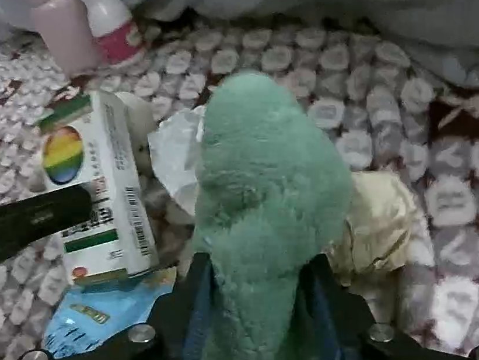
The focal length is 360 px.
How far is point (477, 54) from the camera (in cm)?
18.1
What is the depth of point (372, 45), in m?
0.243
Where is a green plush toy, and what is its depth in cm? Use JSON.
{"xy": [273, 182], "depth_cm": 11.6}
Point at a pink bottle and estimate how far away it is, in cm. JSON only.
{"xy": [60, 16], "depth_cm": 35.0}
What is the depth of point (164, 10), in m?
0.339
